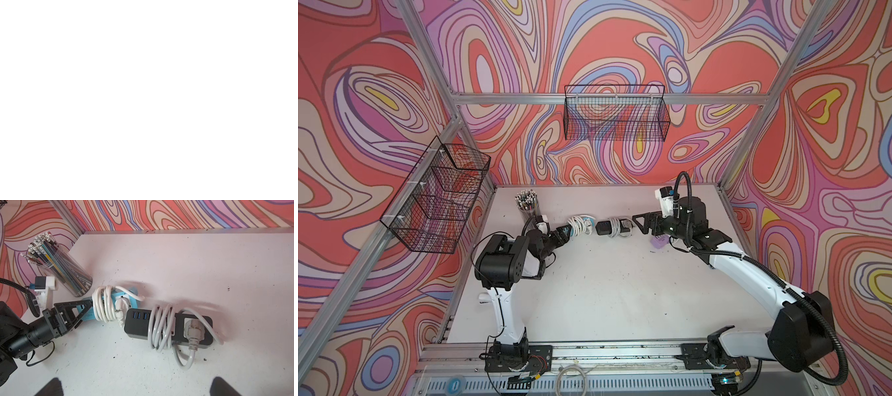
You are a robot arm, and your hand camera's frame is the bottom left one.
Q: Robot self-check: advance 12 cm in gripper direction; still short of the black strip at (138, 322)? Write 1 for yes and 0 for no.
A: 1
